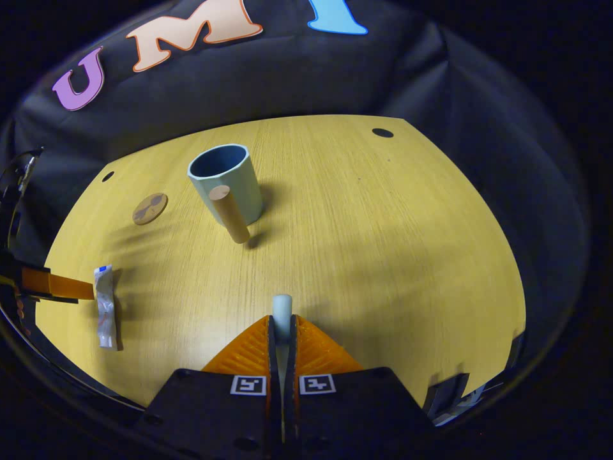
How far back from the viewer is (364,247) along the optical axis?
0.247m

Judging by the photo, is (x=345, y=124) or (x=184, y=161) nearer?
(x=184, y=161)

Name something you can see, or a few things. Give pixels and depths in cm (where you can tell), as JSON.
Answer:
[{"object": "cup", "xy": [227, 182]}, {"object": "toothpaste tube", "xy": [105, 306]}, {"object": "coaster", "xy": [150, 209], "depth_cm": 30.1}, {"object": "slender white toothbrush", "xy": [281, 308], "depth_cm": 13.9}]

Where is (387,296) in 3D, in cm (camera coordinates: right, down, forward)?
(9.2, 8.2, 20.7)

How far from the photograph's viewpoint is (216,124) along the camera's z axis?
1.702 ft

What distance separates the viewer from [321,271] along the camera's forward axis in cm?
22.8

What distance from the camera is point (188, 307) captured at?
199mm

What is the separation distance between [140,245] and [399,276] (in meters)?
0.384

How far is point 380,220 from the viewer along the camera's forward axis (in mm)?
273

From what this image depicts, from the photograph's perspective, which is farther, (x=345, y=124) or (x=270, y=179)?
(x=345, y=124)

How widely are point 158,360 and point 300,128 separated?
0.596 metres

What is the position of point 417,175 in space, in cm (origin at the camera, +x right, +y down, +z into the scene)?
(21.2, -11.7, 33.6)

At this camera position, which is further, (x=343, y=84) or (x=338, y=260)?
(x=343, y=84)

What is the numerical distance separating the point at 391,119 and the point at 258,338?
683 mm

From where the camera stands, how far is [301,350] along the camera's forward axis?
0.096 m

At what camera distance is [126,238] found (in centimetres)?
26.3

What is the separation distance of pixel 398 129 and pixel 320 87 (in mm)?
260

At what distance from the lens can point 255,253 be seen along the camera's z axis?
0.807 feet
